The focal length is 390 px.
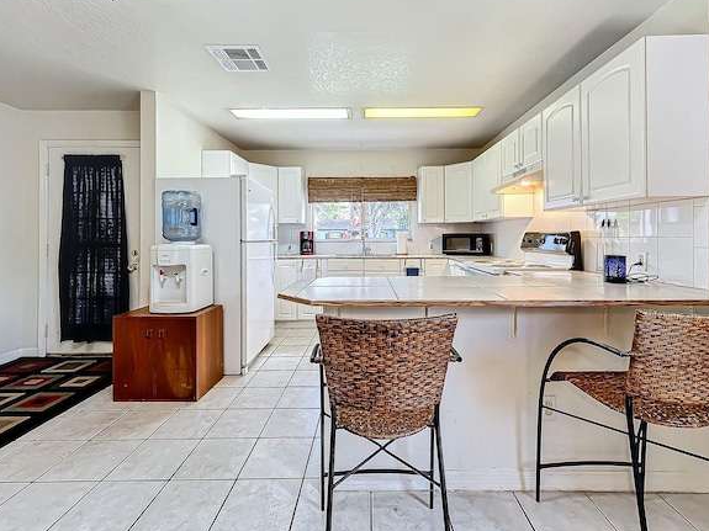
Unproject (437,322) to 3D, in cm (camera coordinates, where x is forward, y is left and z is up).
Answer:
(128, -27, -18)

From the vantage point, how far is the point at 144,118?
3.43m

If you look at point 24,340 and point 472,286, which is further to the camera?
point 24,340

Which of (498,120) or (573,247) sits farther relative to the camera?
(498,120)

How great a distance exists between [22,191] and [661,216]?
5.24 meters

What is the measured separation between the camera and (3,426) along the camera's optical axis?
256cm

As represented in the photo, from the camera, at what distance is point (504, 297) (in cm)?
161

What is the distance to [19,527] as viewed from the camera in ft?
5.45

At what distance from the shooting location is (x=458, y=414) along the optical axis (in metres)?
1.85

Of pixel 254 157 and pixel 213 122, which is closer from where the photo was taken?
pixel 213 122

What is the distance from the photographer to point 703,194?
178cm

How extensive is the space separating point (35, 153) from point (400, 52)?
3677mm

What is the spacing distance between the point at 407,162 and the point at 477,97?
221cm

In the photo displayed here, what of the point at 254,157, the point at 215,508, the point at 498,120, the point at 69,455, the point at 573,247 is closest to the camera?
the point at 215,508

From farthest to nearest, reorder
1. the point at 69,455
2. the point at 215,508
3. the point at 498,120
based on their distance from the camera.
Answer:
the point at 498,120
the point at 69,455
the point at 215,508

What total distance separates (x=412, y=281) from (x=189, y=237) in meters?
2.04

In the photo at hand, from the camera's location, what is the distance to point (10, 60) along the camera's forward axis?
2.88m

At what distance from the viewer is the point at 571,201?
2364 mm

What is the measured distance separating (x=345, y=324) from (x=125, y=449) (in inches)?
70.9

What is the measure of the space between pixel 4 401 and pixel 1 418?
0.35 m

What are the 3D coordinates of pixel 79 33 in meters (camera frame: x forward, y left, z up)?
(2.48, 1.70, 1.44)

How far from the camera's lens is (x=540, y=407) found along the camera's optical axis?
173cm

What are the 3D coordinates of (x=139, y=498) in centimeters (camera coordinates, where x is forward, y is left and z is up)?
(183, 96, -105)
